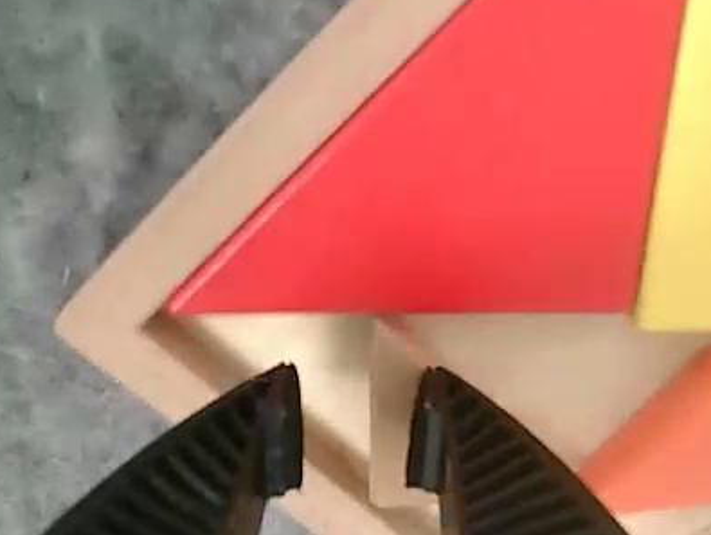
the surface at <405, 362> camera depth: 12 centimetres
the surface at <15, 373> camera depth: 13 centimetres
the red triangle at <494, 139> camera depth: 11 centimetres
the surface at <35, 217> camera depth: 12 centimetres
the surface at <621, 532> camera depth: 9 centimetres
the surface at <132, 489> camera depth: 9 centimetres
